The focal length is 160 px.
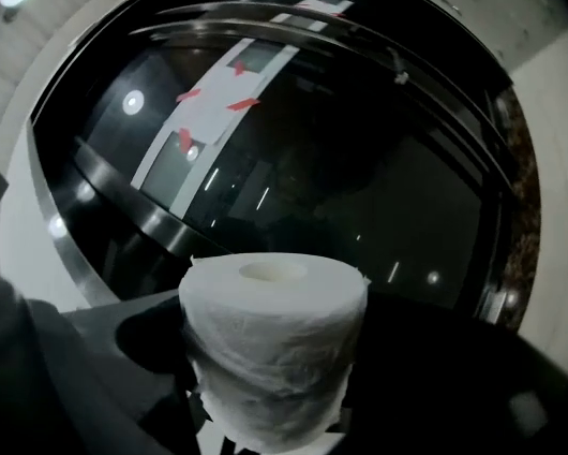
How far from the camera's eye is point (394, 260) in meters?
0.387

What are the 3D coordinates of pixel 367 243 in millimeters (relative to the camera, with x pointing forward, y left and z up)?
(387, -209, -41)

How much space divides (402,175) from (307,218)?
0.308 m

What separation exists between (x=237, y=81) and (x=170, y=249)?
1.817 feet

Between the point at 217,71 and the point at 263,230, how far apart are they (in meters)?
0.576

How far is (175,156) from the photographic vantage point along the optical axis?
1.266 feet

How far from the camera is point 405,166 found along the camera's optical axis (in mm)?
393

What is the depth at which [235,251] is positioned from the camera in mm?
383

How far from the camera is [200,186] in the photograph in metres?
0.386

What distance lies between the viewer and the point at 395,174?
0.392m

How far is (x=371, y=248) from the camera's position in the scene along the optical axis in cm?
38.7

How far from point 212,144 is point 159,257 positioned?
34.1 centimetres

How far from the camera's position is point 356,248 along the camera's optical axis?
1.267 feet

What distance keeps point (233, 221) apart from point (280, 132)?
10.55 inches

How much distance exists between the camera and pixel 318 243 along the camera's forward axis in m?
0.386

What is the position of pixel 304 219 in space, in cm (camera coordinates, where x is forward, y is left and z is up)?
(38.7, -5.0, 1.9)

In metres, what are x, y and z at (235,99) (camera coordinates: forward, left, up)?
(0.390, 0.145, 0.387)

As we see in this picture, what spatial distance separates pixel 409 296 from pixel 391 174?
1.145 ft
